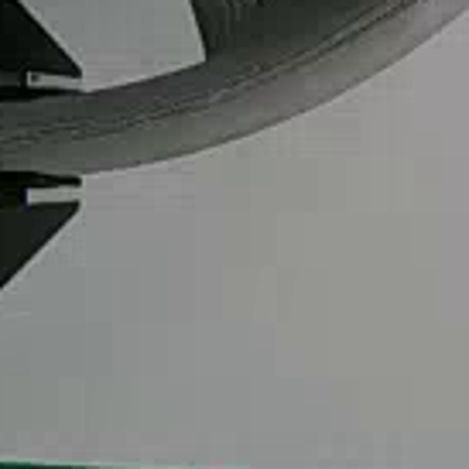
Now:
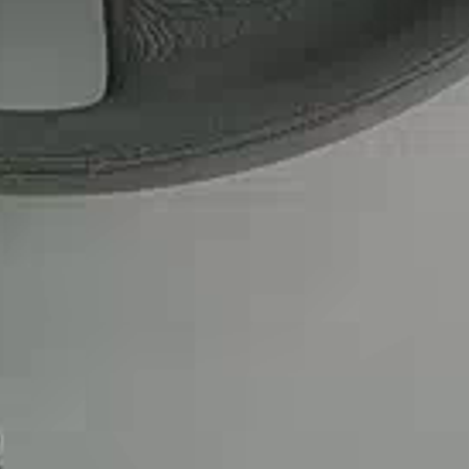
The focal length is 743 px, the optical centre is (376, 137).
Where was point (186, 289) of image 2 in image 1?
[148, 232]
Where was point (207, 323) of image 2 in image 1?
[164, 261]
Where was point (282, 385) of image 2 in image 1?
[223, 313]
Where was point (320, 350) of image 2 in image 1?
[254, 287]
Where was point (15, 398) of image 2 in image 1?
[9, 313]
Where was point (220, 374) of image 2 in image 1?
[174, 302]
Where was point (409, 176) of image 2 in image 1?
[331, 150]
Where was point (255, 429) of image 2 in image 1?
[200, 348]
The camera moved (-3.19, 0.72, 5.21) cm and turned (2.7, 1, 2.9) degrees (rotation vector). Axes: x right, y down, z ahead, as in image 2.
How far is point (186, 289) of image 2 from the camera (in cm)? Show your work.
Same point in image 1: (148, 232)
Lens distortion: small
With the camera's turn undone = (148, 232) rotated by (-2.7, -1, -2.9) degrees = (138, 280)
Parallax in x = 138 - 186 = -48 px
Pixels from centre = 138 - 376 = -238 px
Depth = (focal length * move right - pixels from centre * move ahead) / parallax = (743 * (-3.19) - (-238) * 5.21) / (-48) = (-2370.17 - (-1239.98)) / (-48) = -1130.19 / (-48) = 23.5 cm
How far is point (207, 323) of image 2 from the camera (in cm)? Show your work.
Same point in image 1: (164, 261)
Lens distortion: small
With the camera's turn undone = (164, 261) rotated by (-2.7, -1, -2.9) degrees = (155, 309)
Parallax in x = 155 - 207 = -52 px
Pixels from centre = 155 - 376 = -221 px
Depth = (focal length * move right - pixels from centre * move ahead) / parallax = (743 * (-3.19) - (-221) * 5.21) / (-52) = (-2370.17 - (-1151.41)) / (-52) = -1218.76 / (-52) = 23.4 cm
